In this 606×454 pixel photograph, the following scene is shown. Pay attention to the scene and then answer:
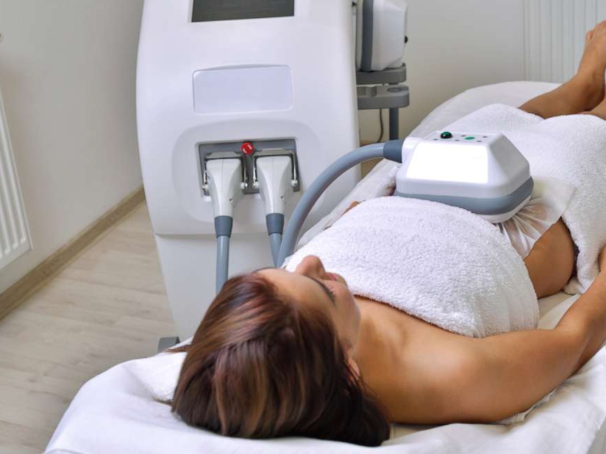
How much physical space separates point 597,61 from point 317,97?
0.72m

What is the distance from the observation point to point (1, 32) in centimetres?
238

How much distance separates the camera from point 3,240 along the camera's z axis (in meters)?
2.38

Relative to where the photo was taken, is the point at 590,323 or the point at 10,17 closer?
the point at 590,323

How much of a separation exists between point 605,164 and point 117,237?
1.65m

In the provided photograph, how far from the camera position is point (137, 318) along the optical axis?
95.6 inches

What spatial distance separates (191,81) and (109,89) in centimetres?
121

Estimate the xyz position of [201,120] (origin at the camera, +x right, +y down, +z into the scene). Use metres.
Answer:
(-0.19, -0.20, 1.76)

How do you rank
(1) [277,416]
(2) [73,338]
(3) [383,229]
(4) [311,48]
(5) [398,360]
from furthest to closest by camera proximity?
(2) [73,338], (4) [311,48], (3) [383,229], (5) [398,360], (1) [277,416]

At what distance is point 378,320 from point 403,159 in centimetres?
38

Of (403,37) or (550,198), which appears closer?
(550,198)

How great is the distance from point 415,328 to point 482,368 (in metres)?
0.11

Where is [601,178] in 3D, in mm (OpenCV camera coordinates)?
(502, -82, 1569)

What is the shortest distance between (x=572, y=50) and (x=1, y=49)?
1611 mm

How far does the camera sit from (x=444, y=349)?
114 cm

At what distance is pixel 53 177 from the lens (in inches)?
105

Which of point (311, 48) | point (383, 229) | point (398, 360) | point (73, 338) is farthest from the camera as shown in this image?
point (73, 338)

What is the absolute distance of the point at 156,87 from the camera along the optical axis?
1771 mm

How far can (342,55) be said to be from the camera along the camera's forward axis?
5.72ft

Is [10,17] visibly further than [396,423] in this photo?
Yes

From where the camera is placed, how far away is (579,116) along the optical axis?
169 centimetres

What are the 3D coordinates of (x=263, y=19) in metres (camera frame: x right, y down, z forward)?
(-0.08, -0.39, 1.78)

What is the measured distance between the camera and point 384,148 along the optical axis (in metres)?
1.49
